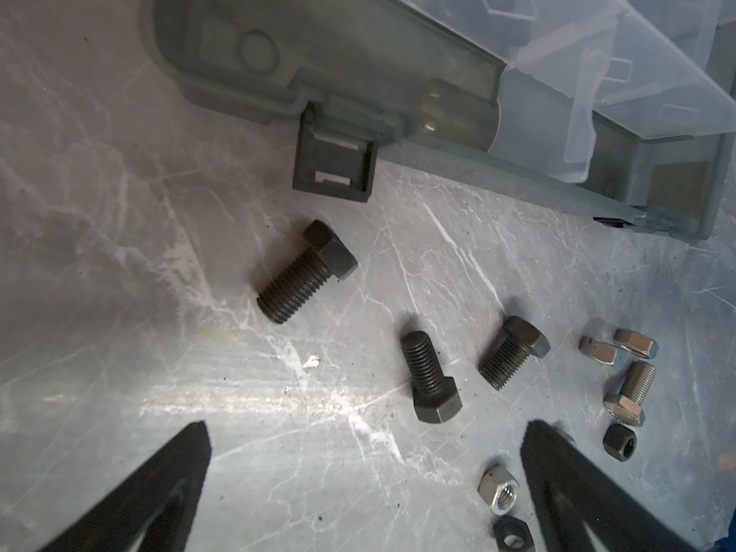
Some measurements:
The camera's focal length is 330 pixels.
Query: What is the remaining forward travel for the fingers to reach the black nut seen at (510, 530)? Give it in inches.
Result: about 2.4 inches
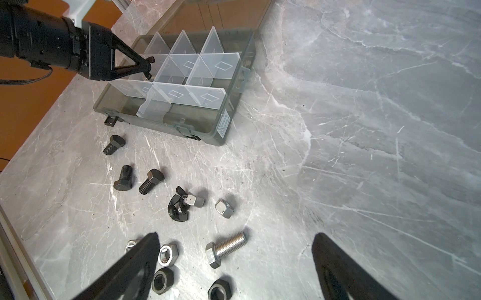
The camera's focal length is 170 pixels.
Query: What is the remaining forward travel for the fingers to reach the silver bolt seen at (216, 251)? Give it in inches.
Result: about 2.6 inches
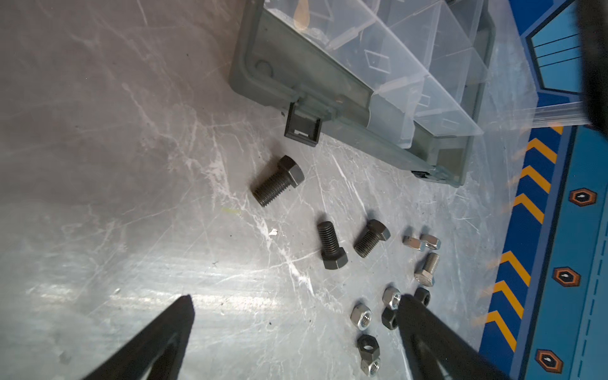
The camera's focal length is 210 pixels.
Query: What is the remaining forward travel for the fingers to reach the black nut seen at (368, 346)? Give it in inches.
Result: about 3.8 inches
